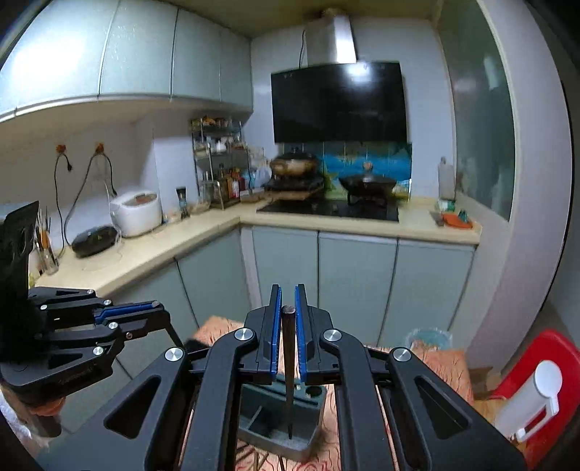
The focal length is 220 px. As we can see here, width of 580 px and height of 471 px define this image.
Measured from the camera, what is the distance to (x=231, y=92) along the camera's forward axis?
1.226 m

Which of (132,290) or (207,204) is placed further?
(207,204)

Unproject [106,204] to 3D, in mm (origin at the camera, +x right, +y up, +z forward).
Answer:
(-1071, 197, 980)

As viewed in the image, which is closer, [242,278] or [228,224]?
[228,224]

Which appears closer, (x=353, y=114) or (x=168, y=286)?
(x=168, y=286)

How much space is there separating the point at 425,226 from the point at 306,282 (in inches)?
25.54

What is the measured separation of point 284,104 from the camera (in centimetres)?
126.3

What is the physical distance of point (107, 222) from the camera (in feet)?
3.286

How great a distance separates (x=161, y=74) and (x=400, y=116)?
1.301m

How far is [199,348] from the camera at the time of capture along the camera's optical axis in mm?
275

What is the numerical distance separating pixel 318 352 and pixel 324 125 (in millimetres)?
1377

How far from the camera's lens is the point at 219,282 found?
3.568 ft

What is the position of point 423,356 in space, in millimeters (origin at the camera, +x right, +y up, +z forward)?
(294, -260, 370)

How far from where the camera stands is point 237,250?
3.957 feet

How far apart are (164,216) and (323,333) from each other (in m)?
1.250

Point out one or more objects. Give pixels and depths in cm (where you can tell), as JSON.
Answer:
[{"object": "rice cooker", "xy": [136, 212], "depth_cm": 88.1}, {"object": "red chair", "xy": [549, 346]}]

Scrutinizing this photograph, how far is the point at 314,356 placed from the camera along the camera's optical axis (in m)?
0.071

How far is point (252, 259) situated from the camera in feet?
4.084
